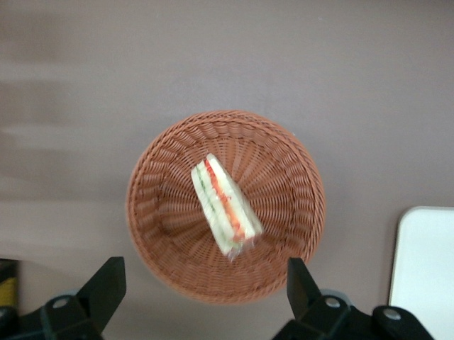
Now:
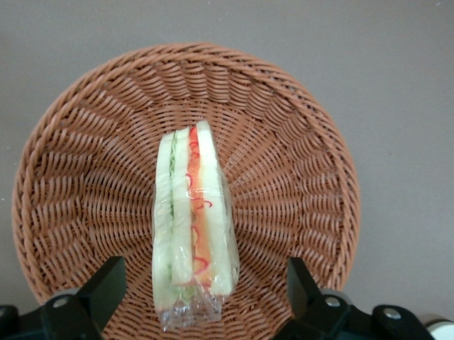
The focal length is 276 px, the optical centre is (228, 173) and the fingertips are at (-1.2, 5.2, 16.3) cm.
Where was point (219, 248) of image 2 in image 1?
[242, 217]
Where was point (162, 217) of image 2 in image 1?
[209, 213]
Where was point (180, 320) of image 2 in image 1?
[237, 255]
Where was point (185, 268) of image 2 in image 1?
[230, 232]
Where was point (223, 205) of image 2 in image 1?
[237, 195]
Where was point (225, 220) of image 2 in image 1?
[241, 202]
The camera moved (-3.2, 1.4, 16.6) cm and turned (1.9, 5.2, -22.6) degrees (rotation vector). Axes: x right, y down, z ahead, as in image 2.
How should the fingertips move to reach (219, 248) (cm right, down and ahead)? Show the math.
In image 1: (242, 217)
Lens distortion: small
Corrected for the turn = (242, 217) rotated by (-1.9, -5.2, 22.6) degrees = (198, 223)
Shift in y = 223 − 248 = -25 px
Pixels from centre = 223 − 173 = 50 px
Depth = (focal length × move down − pixels from centre × move ahead) / shift = (276 × 1.4 − 50 × 16.6) / (-25) = (386.4 − 830) / (-25) = -443.6 / (-25) = 17.7 cm
Right of the camera = (x − centre x) × depth / focal length = (219 − 228) × 17.7 / 276 = -0.6 cm
Down from the camera = (y − centre y) × depth / focal length = (248 − 173) × 17.7 / 276 = 4.8 cm
From the fingertips = (right, down, depth) − fingertips = (-0.6, 4.8, 17.7) − (-1.2, 5.2, 16.3) = (0.6, -0.4, 1.4) cm
Between the fingers? maybe
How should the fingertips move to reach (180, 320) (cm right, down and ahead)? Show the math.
In image 1: (237, 255)
Lens distortion: small
Corrected for the turn = (237, 255) rotated by (-1.9, -5.2, 22.6) degrees = (178, 258)
Shift in y = 258 − 320 = -62 px
Pixels from centre = 258 − 173 = 85 px
Depth = (focal length × move down − pixels from centre × move ahead) / shift = (276 × 1.4 − 85 × 16.6) / (-62) = (386.4 − 1411) / (-62) = -1024.6 / (-62) = 16.5 cm
Right of the camera = (x − centre x) × depth / focal length = (180 − 228) × 16.5 / 276 = -2.9 cm
Down from the camera = (y − centre y) × depth / focal length = (320 − 173) × 16.5 / 276 = 8.8 cm
From the fingertips = (right, down, depth) − fingertips = (-2.9, 8.8, 16.5) − (-1.2, 5.2, 16.3) = (-1.7, 3.6, 0.2) cm
Between the fingers? no
